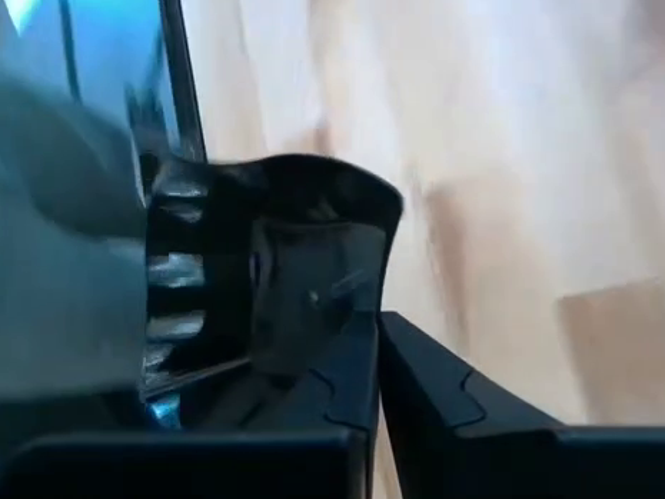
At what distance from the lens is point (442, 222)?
0.714 ft

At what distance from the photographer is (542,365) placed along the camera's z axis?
0.19 metres

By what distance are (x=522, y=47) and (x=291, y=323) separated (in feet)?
0.52

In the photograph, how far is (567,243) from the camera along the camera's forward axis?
0.19 meters

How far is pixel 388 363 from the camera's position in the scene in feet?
0.28

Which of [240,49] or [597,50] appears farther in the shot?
[240,49]

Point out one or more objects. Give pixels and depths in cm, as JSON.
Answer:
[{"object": "plate", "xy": [273, 263], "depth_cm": 15.3}]

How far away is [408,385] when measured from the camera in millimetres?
77

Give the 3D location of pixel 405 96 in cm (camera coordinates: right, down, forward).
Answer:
(3.6, -7.6, 23.0)

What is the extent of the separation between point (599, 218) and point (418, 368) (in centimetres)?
14.5

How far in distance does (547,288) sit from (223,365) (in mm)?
133

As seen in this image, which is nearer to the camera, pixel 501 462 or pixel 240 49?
pixel 501 462

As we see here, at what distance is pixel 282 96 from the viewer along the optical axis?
273mm

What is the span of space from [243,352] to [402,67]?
16.0 cm

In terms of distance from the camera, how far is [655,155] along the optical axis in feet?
0.57

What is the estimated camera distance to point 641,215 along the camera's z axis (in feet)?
0.57

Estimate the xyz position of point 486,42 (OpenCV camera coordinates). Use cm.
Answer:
(7.1, -9.5, 20.9)
